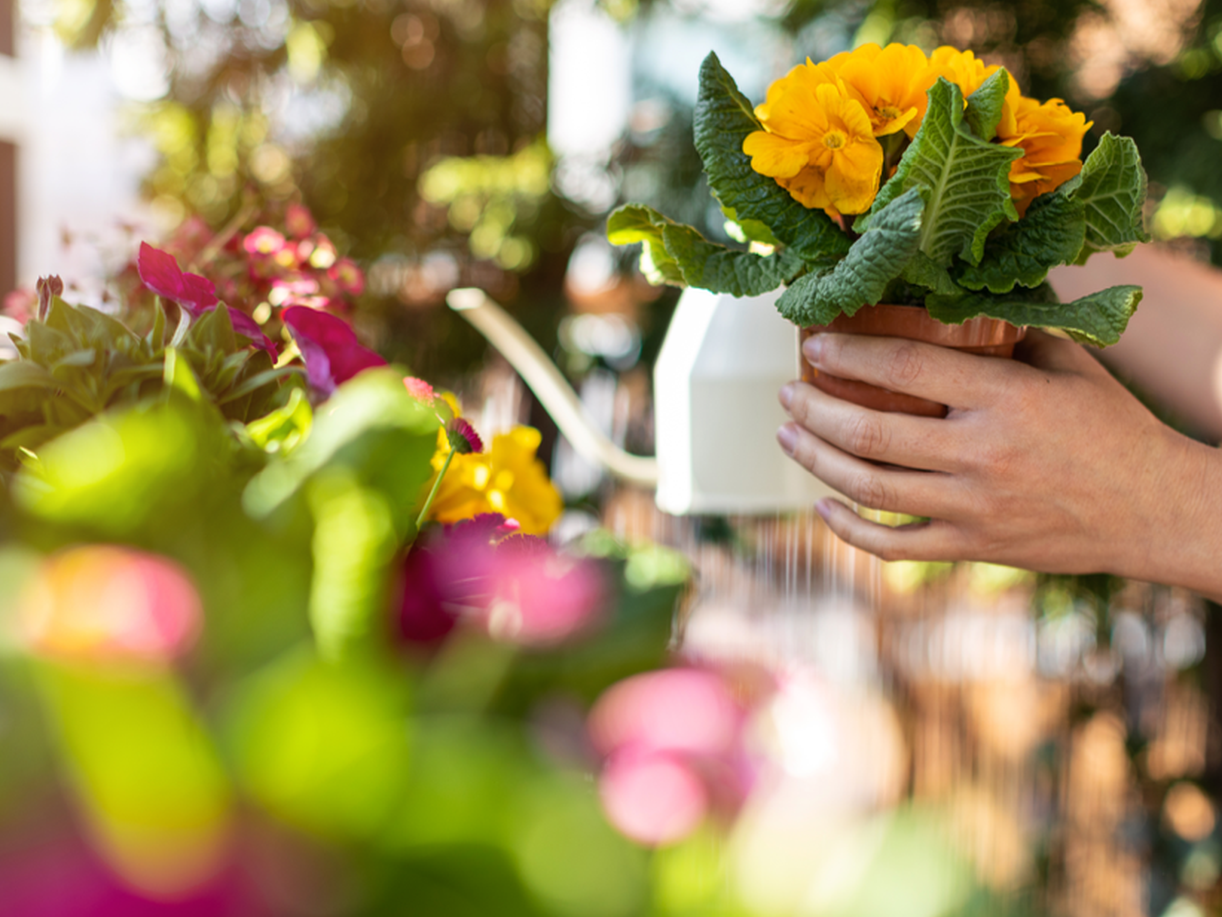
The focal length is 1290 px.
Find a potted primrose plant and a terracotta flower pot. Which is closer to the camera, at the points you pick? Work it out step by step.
Potted primrose plant: at (901, 205), depth ≈ 47.8 cm
Terracotta flower pot: at (917, 332), depth ≈ 55.3 cm
Comparison: 47.8 < 55.3
Closer to the camera: potted primrose plant
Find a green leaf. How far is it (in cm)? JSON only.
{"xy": [1047, 315], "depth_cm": 51.7}
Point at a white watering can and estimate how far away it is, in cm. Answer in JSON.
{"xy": [690, 403], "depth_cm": 60.2}
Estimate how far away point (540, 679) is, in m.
0.294
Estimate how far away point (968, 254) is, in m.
0.512
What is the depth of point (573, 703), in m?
0.297
